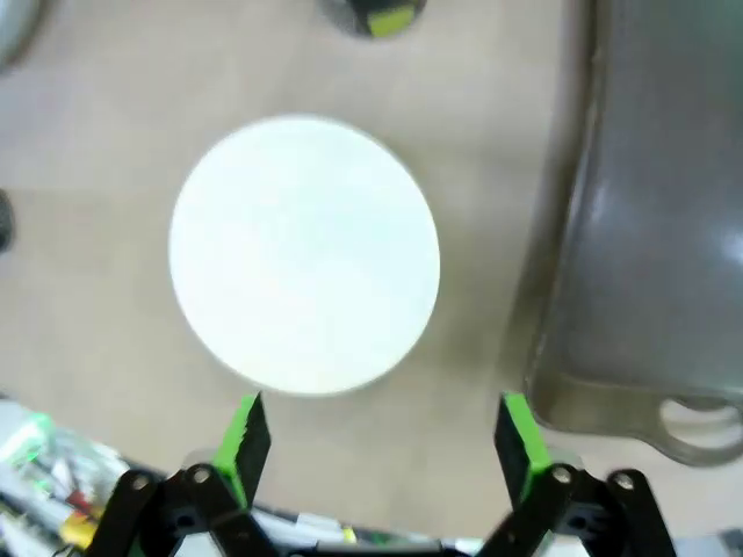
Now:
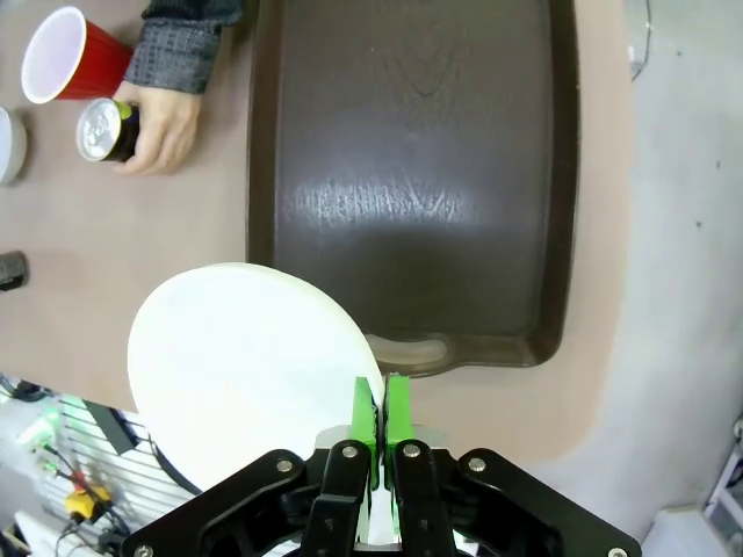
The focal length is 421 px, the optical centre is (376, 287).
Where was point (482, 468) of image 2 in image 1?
on the gripper
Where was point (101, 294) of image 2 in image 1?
[160, 284]
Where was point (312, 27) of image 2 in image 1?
out of view
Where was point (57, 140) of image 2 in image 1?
out of view
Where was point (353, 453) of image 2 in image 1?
on the gripper
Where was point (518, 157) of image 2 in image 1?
out of view
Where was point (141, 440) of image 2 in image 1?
hidden
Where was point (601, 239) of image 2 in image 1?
out of view
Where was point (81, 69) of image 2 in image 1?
out of view
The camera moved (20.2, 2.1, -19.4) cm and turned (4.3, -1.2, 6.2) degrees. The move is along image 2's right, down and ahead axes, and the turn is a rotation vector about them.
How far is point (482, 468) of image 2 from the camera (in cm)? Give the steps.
In image 1: it moves with the camera, so can't triangulate
Depth by eye ≈ 10.1 cm
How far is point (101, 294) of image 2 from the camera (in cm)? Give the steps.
In image 1: (160, 284)
Lens distortion: too large to triangulate
Depth by eye ≈ 42.5 cm
